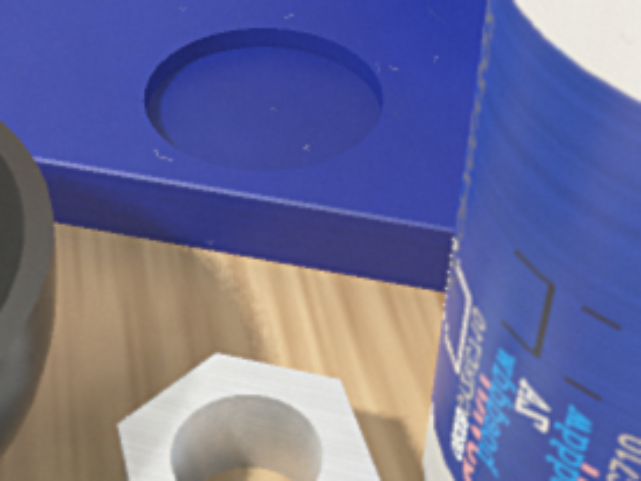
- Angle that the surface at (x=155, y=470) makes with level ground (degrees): 0
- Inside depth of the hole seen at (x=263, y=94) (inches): 0.2
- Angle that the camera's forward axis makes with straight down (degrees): 47
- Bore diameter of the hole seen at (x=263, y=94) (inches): 1.8
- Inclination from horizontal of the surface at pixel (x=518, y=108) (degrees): 90
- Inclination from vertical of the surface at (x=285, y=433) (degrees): 0
